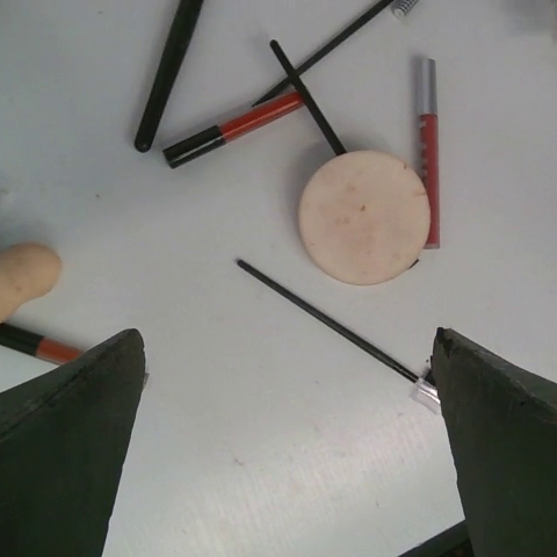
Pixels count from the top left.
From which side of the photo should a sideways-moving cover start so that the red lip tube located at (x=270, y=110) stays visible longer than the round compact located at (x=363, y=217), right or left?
right
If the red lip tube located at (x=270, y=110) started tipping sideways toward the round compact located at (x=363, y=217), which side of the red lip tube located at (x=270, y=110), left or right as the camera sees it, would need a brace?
right
